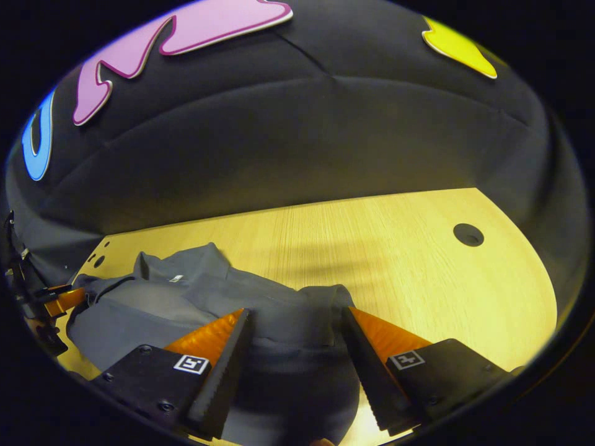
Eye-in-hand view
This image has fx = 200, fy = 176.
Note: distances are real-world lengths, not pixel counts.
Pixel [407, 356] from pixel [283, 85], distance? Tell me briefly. The distance is about 26.9 centimeters.
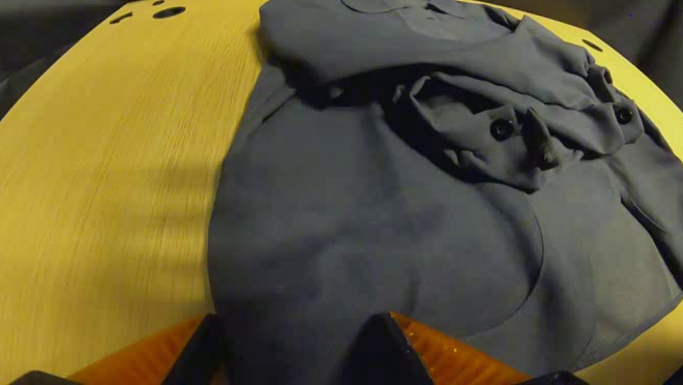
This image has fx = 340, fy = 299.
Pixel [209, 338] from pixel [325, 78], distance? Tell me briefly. The distance is about 21.0 centimeters.
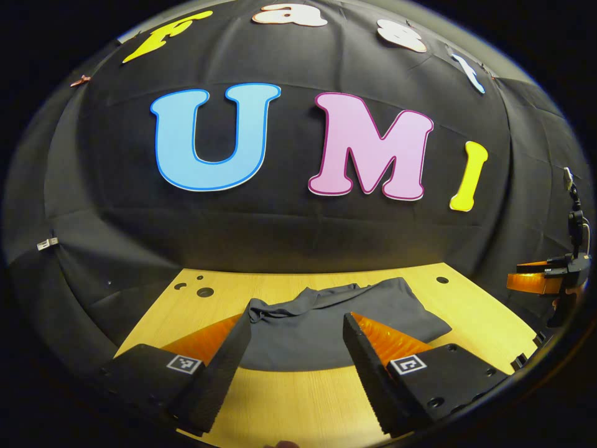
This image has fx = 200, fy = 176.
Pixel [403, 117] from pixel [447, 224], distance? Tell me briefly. The distance is about 47.0 centimeters.
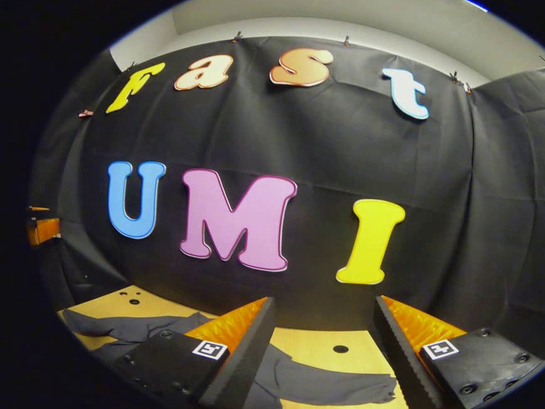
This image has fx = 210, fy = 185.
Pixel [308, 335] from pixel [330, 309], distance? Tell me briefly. The distance is about 15.7 centimeters.
